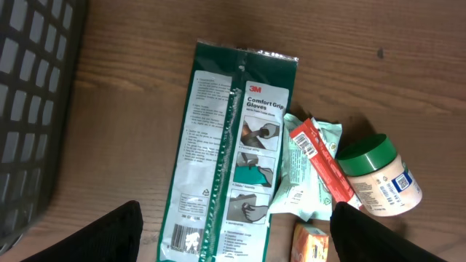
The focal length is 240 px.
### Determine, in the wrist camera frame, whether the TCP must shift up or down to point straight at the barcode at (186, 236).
Down.

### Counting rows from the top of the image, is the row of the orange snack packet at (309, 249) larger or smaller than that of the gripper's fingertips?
Larger.

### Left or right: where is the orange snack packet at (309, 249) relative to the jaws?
Right.

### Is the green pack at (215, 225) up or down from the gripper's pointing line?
Down.

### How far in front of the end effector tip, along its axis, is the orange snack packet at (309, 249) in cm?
10.8 cm.

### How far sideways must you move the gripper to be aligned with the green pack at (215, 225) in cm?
Left: 2.3 cm.

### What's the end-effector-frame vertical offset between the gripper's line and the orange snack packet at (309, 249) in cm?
Down: 16.4 cm.

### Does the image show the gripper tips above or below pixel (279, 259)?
Above.

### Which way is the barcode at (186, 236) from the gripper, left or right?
Left.

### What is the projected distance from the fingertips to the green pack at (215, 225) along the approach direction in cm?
13.9 cm.

